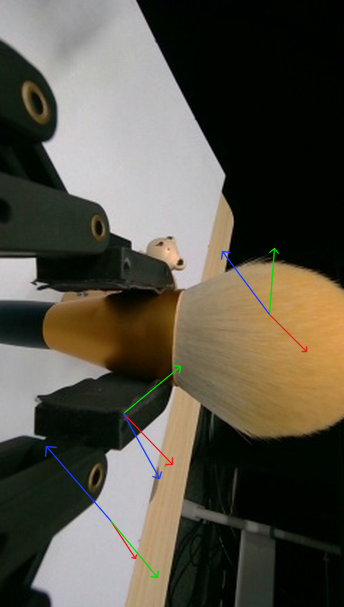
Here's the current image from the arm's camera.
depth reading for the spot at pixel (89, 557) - 10 inches.
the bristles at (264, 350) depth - 3 inches.
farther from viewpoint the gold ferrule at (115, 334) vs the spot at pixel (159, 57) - The spot at pixel (159, 57).
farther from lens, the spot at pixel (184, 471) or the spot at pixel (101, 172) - The spot at pixel (184, 471).
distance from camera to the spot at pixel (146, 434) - 13 inches.
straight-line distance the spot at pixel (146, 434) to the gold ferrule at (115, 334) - 11 inches.
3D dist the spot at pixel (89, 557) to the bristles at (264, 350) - 11 inches.
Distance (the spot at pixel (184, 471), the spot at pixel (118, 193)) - 14 inches.
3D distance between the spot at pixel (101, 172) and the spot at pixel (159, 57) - 11 inches.
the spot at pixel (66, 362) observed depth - 10 inches.
